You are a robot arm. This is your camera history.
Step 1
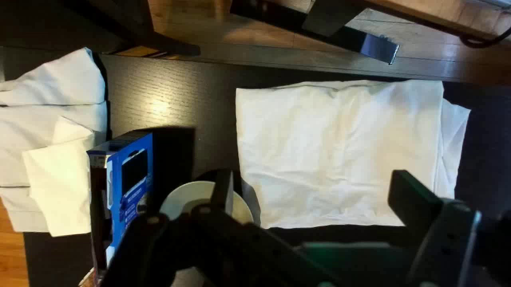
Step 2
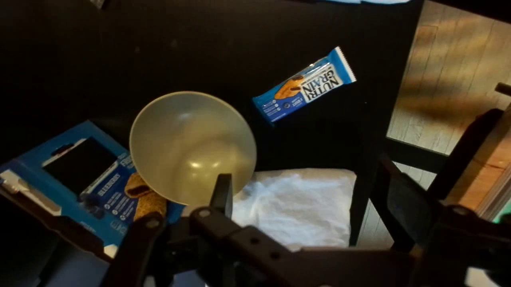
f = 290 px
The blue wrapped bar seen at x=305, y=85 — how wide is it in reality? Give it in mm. 44 mm
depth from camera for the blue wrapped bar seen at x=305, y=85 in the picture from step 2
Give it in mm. It's about 391 mm away.
